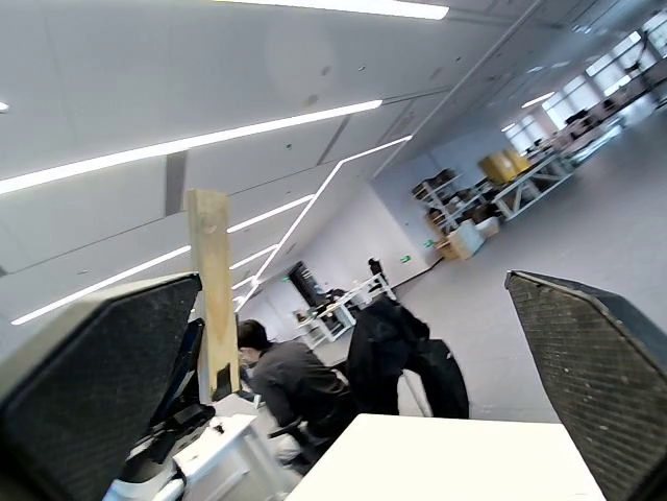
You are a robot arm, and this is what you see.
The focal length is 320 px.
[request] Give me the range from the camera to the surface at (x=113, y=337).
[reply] About 2.7 inches from the camera.
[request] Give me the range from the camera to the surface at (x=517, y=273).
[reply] About 4.2 inches from the camera.
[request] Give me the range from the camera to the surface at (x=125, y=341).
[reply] About 2.8 inches from the camera.
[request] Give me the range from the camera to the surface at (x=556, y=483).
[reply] About 15.7 inches from the camera.
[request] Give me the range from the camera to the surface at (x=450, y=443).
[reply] About 23.6 inches from the camera.
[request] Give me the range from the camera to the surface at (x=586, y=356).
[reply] About 2.5 inches from the camera.
